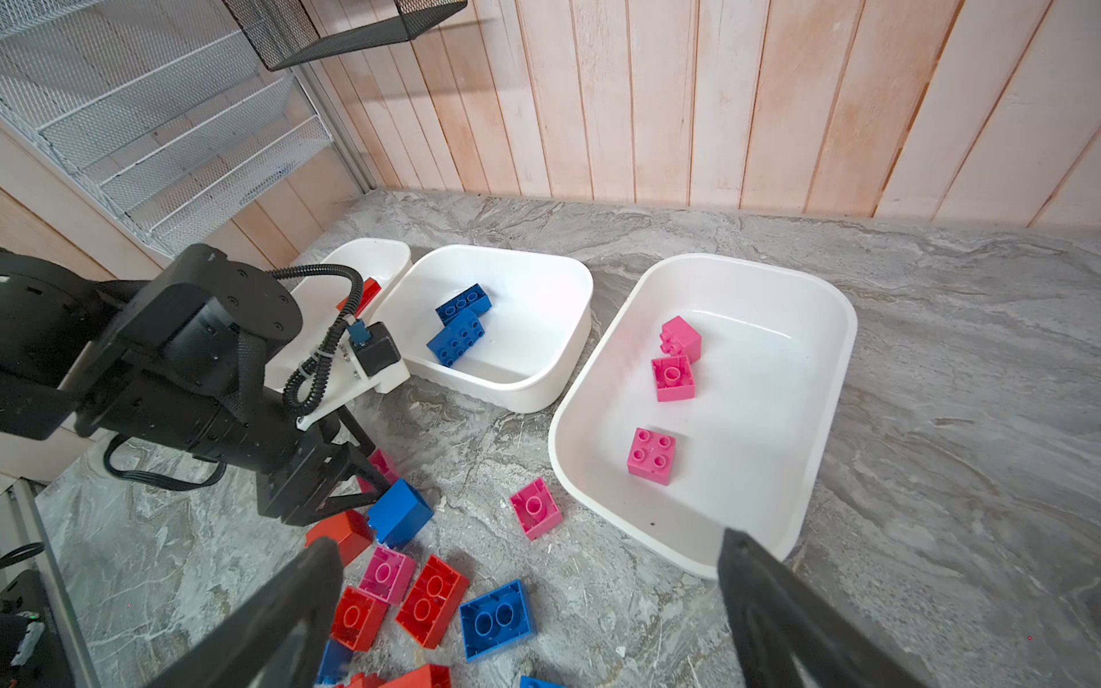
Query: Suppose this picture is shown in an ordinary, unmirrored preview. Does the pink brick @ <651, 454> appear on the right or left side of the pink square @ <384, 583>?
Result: Right.
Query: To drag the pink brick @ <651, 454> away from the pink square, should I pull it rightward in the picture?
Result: Yes.
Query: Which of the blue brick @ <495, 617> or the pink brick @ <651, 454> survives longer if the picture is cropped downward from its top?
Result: The blue brick.
